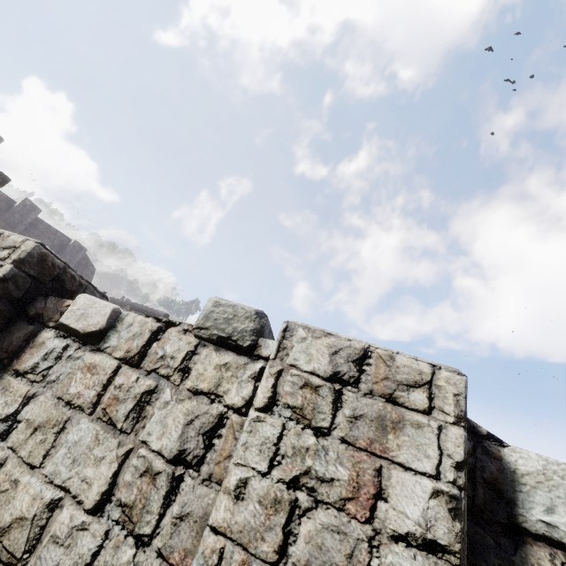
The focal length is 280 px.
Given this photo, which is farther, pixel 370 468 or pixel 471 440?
pixel 471 440

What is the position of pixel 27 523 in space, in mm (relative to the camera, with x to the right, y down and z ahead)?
(-1815, 1715, 2014)

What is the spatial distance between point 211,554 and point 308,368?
1.12m

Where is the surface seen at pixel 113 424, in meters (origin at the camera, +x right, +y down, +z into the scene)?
(-1.39, 1.17, 2.32)

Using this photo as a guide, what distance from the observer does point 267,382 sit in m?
1.97

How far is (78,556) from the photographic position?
1.88 metres

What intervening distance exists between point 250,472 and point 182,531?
2.41 ft

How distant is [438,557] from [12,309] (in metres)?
4.18

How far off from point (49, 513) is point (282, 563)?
1.79m

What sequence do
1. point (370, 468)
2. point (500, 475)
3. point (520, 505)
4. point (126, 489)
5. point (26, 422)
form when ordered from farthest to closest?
point (26, 422)
point (126, 489)
point (500, 475)
point (520, 505)
point (370, 468)

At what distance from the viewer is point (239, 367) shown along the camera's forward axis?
97.0 inches

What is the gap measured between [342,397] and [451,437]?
649mm

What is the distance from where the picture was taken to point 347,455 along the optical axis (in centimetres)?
168

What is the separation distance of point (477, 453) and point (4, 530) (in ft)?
11.0

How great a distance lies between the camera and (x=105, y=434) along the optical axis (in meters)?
2.29

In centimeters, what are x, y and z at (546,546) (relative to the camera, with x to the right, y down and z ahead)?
(154, 154, 165)

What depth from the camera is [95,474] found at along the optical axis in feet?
7.01

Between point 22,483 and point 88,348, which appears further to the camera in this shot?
point 88,348

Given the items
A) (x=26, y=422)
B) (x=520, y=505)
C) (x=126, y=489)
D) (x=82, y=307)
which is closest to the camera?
(x=520, y=505)

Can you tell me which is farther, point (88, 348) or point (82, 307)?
point (82, 307)

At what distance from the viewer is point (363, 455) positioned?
1.67 meters

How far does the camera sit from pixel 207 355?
256cm

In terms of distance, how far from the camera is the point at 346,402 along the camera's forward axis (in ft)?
6.02
